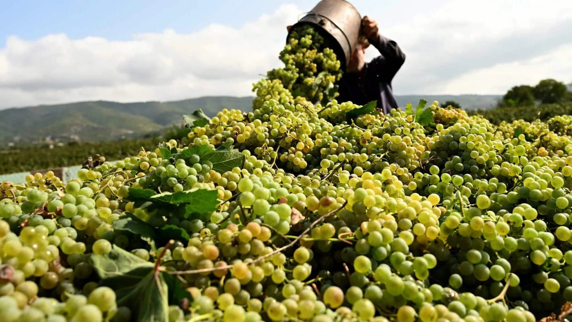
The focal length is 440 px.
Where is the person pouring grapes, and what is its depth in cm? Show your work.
Pixel: (372, 72)
Opposite edges: (366, 103), (376, 21)
Size in the image = √((376 − 366)² + (103 − 21)²) = 83 px
Real size ≈ 52.0 cm
Distance = focal length × real size / size in the image = 440 × 52.0 / 83 = 275.7 cm
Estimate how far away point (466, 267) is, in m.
0.921
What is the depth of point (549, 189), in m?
1.080
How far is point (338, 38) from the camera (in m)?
2.225
